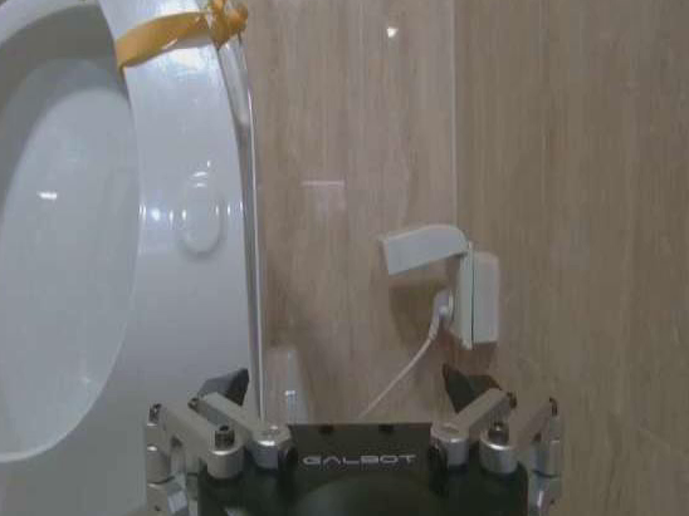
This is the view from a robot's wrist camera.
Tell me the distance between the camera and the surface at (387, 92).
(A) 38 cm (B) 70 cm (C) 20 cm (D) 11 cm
B
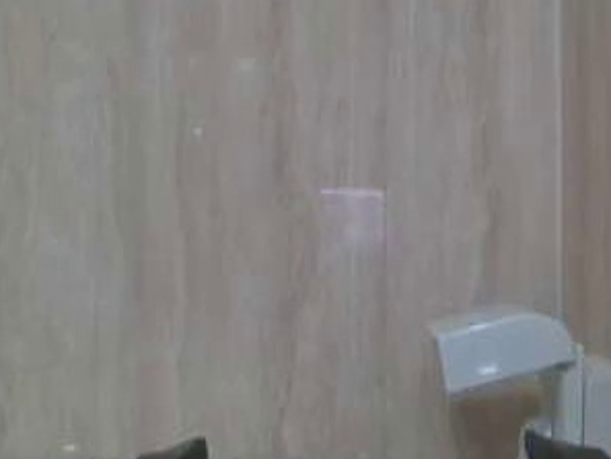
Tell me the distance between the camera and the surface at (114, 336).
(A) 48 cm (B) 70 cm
B
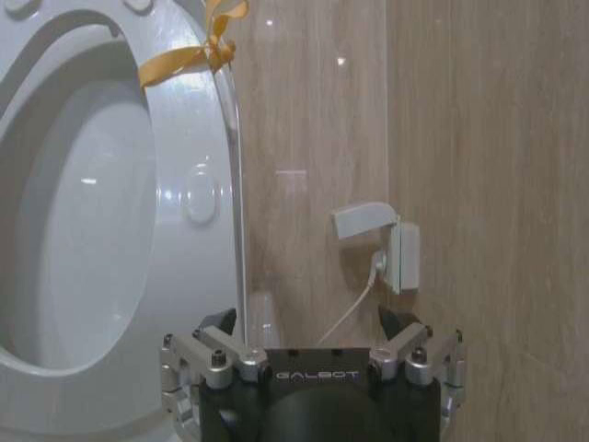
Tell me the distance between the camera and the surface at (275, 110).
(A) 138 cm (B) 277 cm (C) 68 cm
C
